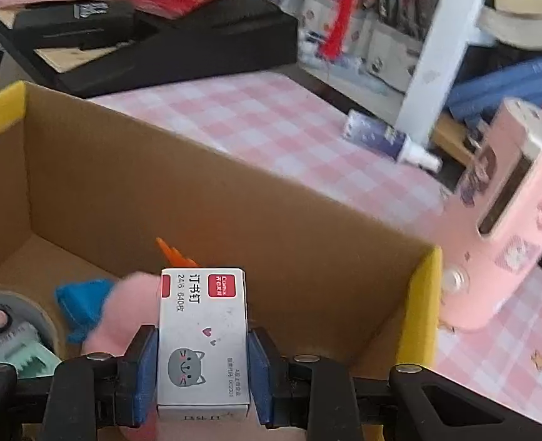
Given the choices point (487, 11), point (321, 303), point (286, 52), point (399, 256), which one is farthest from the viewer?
point (286, 52)

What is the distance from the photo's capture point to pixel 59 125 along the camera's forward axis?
238 millimetres

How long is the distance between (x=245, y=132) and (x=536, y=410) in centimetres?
38.6

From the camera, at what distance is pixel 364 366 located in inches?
9.10

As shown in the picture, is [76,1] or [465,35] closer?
[465,35]

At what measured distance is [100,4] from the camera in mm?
532

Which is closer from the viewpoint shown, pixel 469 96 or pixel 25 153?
pixel 25 153

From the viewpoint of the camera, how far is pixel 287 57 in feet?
2.178

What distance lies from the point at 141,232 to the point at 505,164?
233 mm

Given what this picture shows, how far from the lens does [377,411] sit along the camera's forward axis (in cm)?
9.0

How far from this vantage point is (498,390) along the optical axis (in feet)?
1.017

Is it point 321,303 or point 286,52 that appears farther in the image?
point 286,52

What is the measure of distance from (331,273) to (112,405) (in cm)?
15.7

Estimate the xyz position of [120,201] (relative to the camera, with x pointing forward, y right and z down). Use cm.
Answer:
(25.4, -8.4, -1.1)

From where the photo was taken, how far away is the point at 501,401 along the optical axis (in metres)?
0.303

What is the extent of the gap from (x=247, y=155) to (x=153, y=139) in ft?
0.758

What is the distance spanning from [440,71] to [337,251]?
14.04 inches

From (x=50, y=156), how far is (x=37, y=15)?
0.381 meters

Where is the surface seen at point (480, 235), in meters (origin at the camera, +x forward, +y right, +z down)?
(0.300, 0.146, 0.010)

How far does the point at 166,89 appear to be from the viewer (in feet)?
1.706

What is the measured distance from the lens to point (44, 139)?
0.246 meters

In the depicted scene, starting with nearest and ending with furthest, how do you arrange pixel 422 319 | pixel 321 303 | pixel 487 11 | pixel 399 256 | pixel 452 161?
pixel 422 319 < pixel 399 256 < pixel 321 303 < pixel 487 11 < pixel 452 161

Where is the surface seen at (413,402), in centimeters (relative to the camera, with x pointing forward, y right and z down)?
(7.8, 2.7, 3.2)
